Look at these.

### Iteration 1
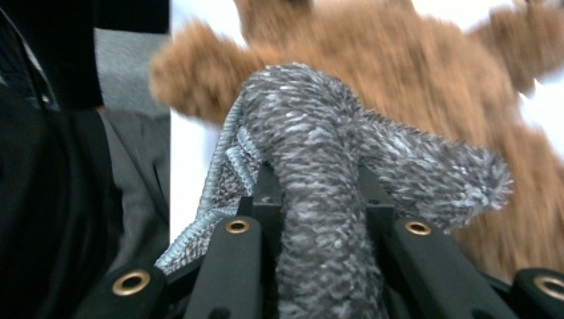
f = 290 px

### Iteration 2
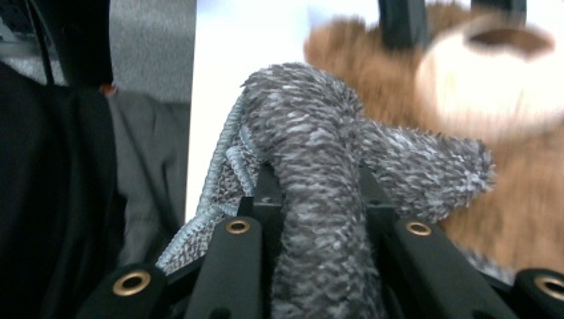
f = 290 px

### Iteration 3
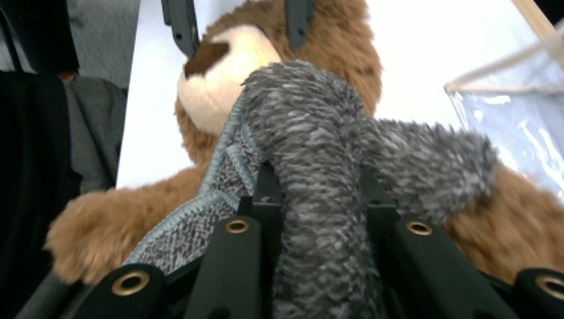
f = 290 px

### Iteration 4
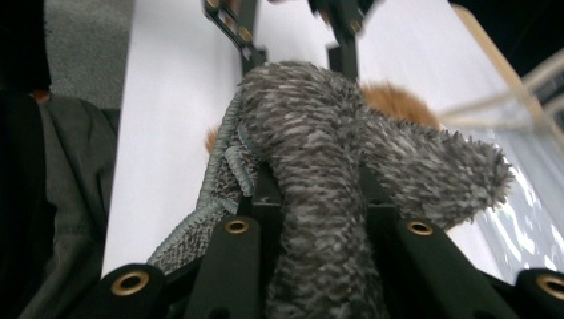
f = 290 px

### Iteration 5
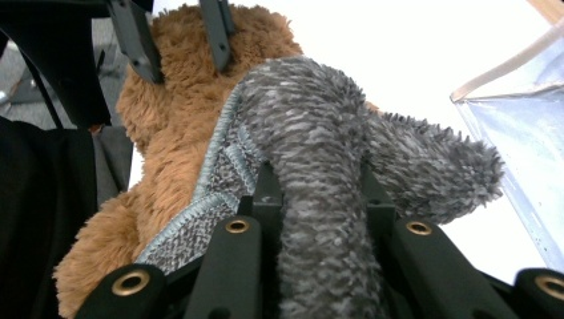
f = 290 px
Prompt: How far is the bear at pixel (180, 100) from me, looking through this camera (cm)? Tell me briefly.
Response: 16.6 cm or so.

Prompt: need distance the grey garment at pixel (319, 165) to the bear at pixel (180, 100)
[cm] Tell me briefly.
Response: Roughly 11.7 cm.

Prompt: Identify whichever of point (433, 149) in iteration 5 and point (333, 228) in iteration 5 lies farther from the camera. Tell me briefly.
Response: It would be point (433, 149) in iteration 5.

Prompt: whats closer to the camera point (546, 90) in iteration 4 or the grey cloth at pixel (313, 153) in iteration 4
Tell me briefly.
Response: The grey cloth at pixel (313, 153) in iteration 4 is nearer.

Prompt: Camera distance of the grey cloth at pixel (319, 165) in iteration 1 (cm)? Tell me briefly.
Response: It's about 8.1 cm away.

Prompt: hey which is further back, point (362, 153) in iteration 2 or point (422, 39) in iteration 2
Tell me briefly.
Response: Point (422, 39) in iteration 2 lies farther out.

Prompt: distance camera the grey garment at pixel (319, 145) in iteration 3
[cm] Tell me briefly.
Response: Approximately 8.0 cm.

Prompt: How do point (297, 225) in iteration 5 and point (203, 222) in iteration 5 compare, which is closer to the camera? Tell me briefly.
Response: It looks like point (297, 225) in iteration 5 is nearer.

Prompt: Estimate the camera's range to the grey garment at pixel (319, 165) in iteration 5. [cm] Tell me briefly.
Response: 7.8 cm or so.

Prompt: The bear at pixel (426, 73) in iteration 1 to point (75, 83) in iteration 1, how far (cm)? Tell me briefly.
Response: About 46.4 cm, straight-line.

